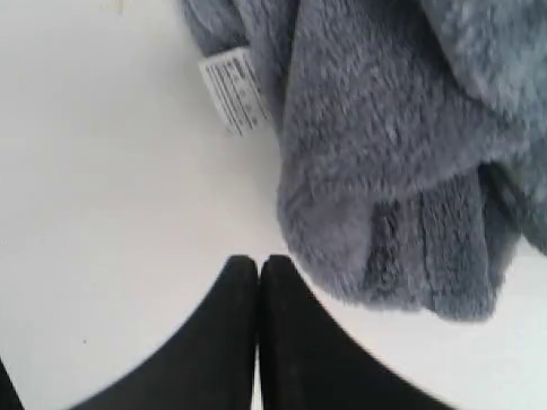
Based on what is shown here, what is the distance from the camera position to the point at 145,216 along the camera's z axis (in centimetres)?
23.1

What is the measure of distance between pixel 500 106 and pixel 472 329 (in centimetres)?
9.5

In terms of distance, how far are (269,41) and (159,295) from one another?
0.378 ft

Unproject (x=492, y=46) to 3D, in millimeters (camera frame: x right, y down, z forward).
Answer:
(44, -32, 112)

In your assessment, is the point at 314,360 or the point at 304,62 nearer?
the point at 314,360

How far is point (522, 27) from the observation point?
0.109 metres

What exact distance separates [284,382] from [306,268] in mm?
102

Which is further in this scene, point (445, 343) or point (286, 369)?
point (445, 343)

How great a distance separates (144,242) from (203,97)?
65 mm

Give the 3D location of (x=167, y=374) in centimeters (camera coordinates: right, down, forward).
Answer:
(-1.3, 2.1, 7.1)

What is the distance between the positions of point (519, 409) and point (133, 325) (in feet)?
0.480

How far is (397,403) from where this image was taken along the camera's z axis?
0.212 ft

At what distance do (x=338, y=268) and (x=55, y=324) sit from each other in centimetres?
14.1

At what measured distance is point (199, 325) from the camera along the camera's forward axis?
0.285 feet

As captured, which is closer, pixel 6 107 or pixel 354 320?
pixel 354 320

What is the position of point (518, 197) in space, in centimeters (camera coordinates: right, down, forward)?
(6.9, -0.2, 16.2)

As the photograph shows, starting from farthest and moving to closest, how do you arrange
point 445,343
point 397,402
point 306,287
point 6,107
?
point 6,107, point 445,343, point 306,287, point 397,402

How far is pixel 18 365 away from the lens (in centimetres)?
25.3

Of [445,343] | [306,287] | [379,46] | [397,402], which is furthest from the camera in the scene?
[445,343]

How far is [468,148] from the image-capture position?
0.456 feet

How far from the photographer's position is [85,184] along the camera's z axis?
9.39 inches

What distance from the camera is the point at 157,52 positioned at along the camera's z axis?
0.226 metres

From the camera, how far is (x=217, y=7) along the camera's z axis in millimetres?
189
